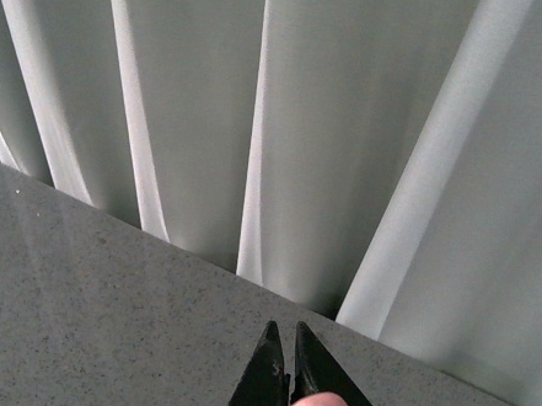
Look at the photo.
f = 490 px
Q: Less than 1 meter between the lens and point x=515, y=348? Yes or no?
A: yes
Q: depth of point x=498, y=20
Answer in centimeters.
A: The distance between the lens and point x=498, y=20 is 26.5 centimeters.
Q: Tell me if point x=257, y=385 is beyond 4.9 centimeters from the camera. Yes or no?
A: yes
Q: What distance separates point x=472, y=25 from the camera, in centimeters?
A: Along the camera's viewing axis, point x=472, y=25 is 28.0 centimeters out.
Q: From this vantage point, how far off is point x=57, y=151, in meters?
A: The depth of point x=57, y=151 is 0.570 meters.
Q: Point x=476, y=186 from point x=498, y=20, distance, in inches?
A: The real-world distance between point x=476, y=186 and point x=498, y=20 is approximately 4.4 inches.
